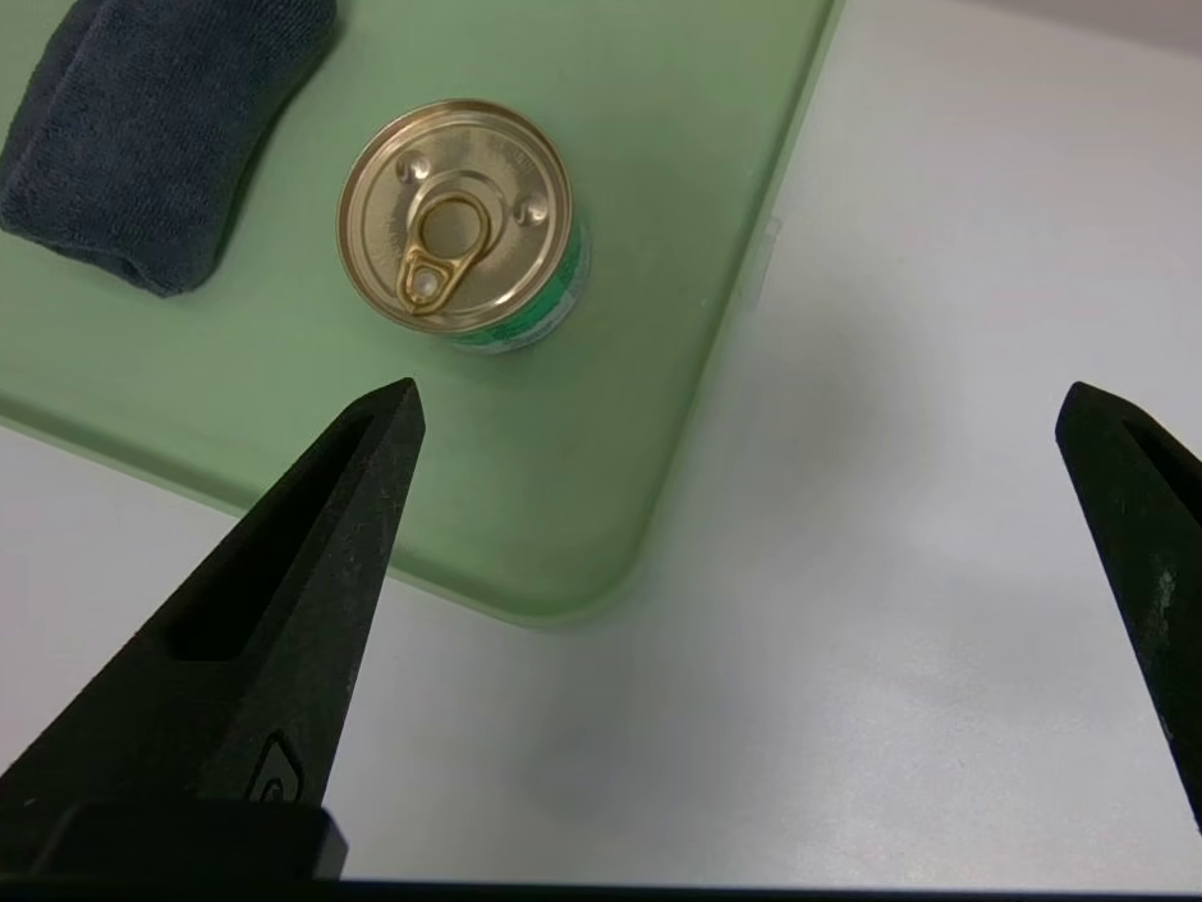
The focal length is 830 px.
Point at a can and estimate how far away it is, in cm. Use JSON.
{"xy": [462, 234], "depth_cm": 22.5}
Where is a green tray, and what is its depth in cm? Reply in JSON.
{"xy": [189, 385], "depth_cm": 26.5}
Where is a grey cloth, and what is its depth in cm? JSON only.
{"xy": [178, 59], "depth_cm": 22.8}
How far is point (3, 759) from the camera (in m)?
0.259
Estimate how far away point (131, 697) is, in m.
0.069
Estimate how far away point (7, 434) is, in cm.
27.2
